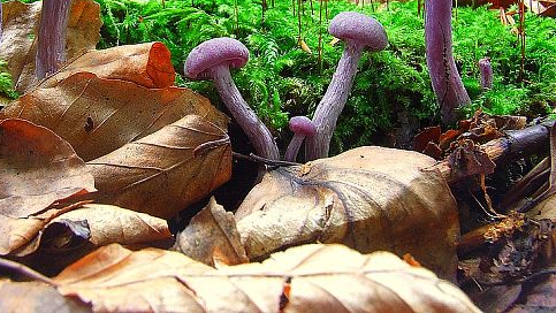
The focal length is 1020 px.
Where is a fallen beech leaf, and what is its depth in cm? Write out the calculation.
Position in the image: (106, 111)
Endpoints: (2, 111), (223, 115)
Size in the image = sqrt((223 - 2)**2 + (115 - 111)**2) = 221 px
True size ~ 5.5 cm
Depth = focal length * true size / size in the image = 1020 * 5.5 / 221 = 25.4 cm
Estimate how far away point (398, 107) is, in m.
0.293
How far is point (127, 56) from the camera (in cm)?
26.8
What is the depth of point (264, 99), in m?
0.284
